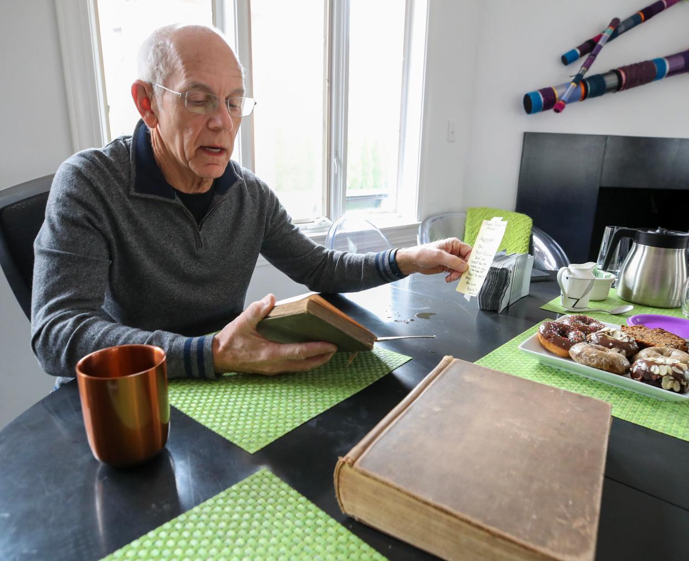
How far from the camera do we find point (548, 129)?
2961 mm

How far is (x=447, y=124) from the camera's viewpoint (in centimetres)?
309

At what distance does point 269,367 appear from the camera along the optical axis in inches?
31.8

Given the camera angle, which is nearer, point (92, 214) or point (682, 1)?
point (92, 214)

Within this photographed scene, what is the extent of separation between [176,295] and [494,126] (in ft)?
8.72

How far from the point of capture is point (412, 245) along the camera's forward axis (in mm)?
3115

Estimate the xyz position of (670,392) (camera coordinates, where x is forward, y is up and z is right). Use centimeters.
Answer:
(75, -18, 52)

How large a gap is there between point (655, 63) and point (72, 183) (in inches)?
112

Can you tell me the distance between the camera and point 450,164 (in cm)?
319

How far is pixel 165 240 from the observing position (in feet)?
3.69

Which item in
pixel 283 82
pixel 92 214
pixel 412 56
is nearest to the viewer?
pixel 92 214

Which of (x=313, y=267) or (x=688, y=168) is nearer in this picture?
(x=313, y=267)

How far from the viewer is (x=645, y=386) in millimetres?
773

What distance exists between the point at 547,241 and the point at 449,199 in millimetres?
962

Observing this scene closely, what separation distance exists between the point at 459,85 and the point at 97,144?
2275mm

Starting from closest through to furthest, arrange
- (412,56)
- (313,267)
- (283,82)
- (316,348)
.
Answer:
(316,348), (313,267), (283,82), (412,56)

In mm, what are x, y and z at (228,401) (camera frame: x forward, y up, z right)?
(732, -187, -179)

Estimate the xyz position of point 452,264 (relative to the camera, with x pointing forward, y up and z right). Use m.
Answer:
(1.14, 0.04, 0.26)

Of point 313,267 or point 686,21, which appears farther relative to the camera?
point 686,21

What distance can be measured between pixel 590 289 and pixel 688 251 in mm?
410

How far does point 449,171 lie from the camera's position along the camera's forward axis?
321 cm

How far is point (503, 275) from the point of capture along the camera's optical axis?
1165mm

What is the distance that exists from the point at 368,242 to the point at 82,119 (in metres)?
1.15
